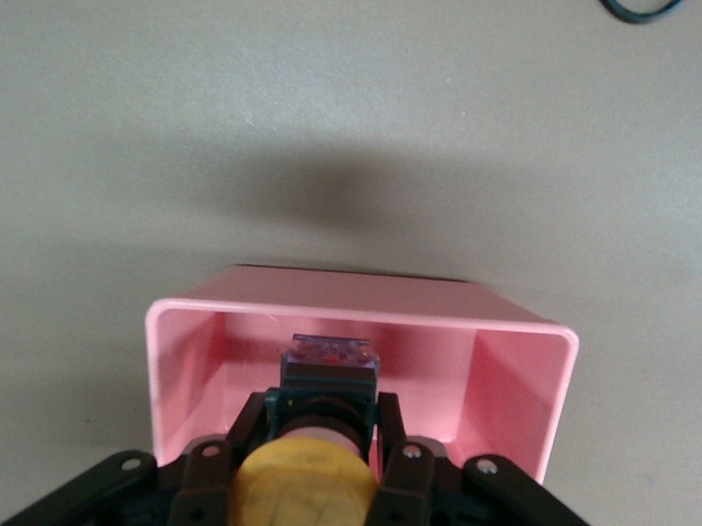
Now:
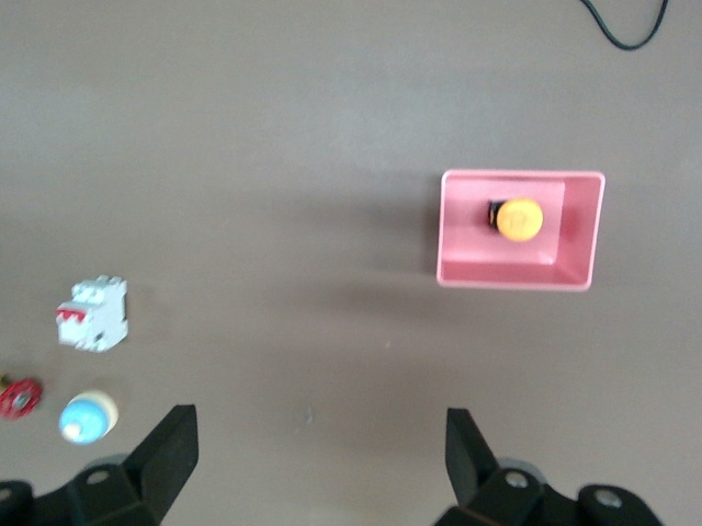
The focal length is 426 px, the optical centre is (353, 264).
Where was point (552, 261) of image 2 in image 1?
[450, 443]
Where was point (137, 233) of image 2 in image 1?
out of view
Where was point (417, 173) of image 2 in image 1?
[174, 260]
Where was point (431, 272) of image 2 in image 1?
hidden
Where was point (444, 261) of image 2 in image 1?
hidden
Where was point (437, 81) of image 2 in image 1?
[213, 54]
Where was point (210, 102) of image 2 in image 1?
out of view
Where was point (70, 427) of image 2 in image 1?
out of view
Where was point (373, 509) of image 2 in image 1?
out of view
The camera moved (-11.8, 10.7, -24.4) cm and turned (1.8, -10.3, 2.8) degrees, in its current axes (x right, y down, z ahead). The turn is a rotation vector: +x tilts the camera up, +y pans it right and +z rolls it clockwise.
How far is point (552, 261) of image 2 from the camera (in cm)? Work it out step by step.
Same point in image 1: (450, 443)
Lens distortion: small
Without the rotation = (450, 443) rotated by (-1.8, 10.3, -2.8) degrees = (547, 464)
Parallax in y = 464 - 261 = 203 px
Pixels from centre = 464 - 264 = 200 px
Depth = (focal length * move down - pixels from centre * move ahead) / parallax = (426 * 10.7 - 200 * (-24.4)) / 203 = (4558.2 - (-4880)) / 203 = 9438.2 / 203 = 46.5 cm
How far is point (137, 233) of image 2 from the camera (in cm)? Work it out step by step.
Same point in image 1: out of view, so can't triangulate
Depth by eye ≈ 50.7 cm
